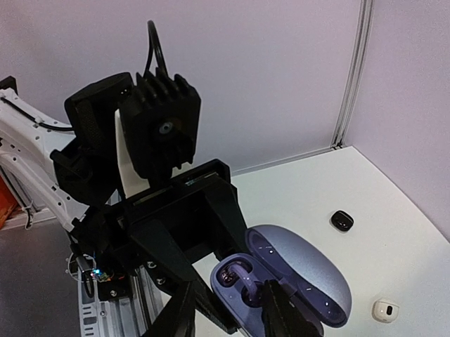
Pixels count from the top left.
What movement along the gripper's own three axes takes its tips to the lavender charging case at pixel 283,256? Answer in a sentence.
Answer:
The lavender charging case at pixel 283,256 is 23mm to the right, 15mm up and 6mm forward.
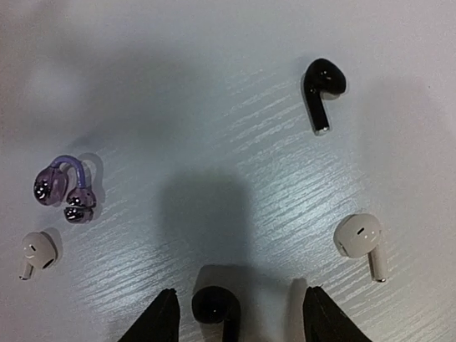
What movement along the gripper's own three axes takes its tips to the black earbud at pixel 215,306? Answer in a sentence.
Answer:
The black earbud at pixel 215,306 is 10mm to the left, 6mm down and 3mm forward.
